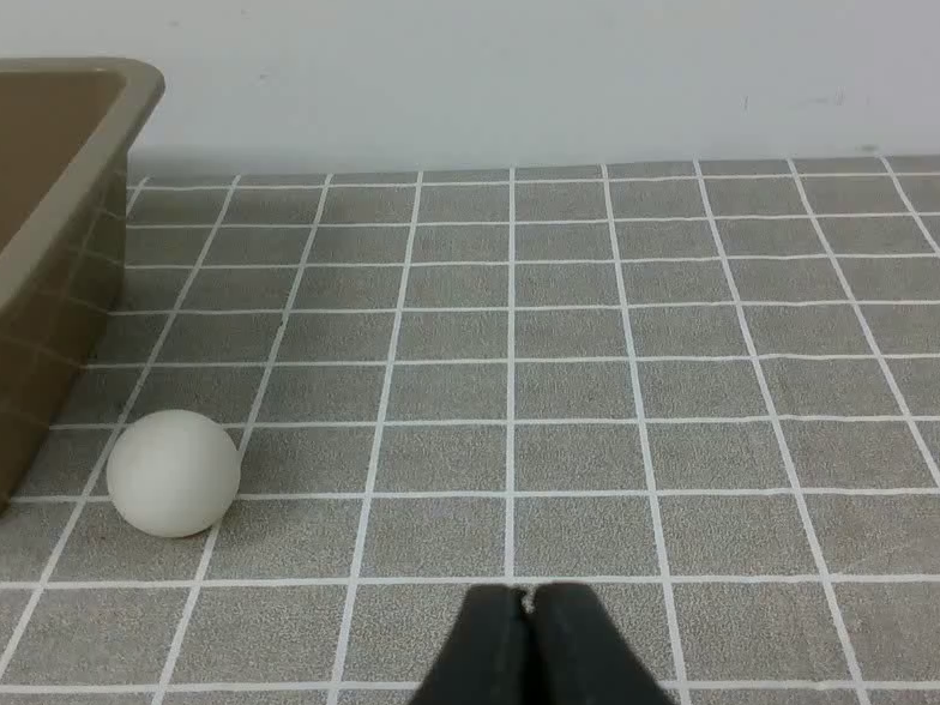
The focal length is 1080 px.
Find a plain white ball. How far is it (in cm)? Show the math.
Location: (172, 474)
Opposite edges: (106, 473), (240, 473)
Span in the image = 240 - 106 = 134 px
Actual span ~ 4.0 cm
Depth = focal length * actual span / span in the image = 1080 * 4.0 / 134 = 32.2 cm
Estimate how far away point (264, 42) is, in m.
0.548
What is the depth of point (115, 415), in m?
0.411
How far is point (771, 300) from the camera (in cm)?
46.6
